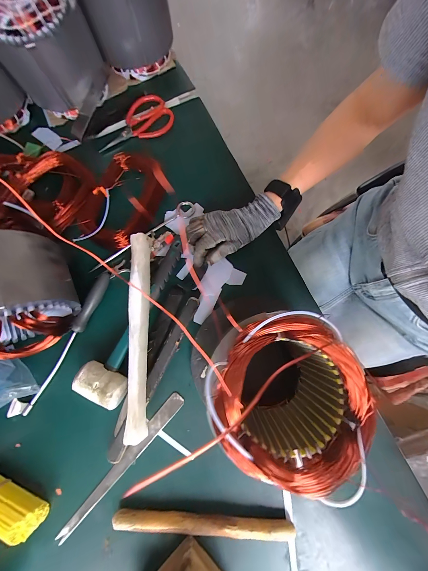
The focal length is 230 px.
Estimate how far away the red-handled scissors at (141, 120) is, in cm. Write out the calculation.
Edges: (99, 150), (170, 130)
Actual span across the line of sight: about 14.7 cm
Span in pixels = sqrt((170 - 99)^2 + (150 - 130)^2) = 74 px
Distance = focal length * actual span / span in pixels = 230 * 14.7 / 74 = 45.7 cm
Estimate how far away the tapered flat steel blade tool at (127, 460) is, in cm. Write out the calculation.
Edges: (180, 395), (58, 543)
Actual span across the line of sight: about 29.2 cm
Span in pixels = sqrt((180 - 58)^2 + (543 - 395)^2) = 192 px
Distance = focal length * actual span / span in pixels = 230 * 29.2 / 192 = 35.0 cm
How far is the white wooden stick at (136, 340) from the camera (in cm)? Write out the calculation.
Edges: (142, 232), (135, 446)
Actual span across the line of sight: about 31.2 cm
Span in pixels = sqrt((142 - 135)^2 + (446 - 232)^2) = 214 px
Distance = focal length * actual span / span in pixels = 230 * 31.2 / 214 = 33.5 cm
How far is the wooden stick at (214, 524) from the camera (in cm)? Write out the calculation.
Edges: (111, 519), (295, 532)
Actual span across the line of sight: about 25.8 cm
Span in pixels = sqrt((295 - 111)^2 + (532 - 519)^2) = 184 px
Distance = focal length * actual span / span in pixels = 230 * 25.8 / 184 = 32.2 cm
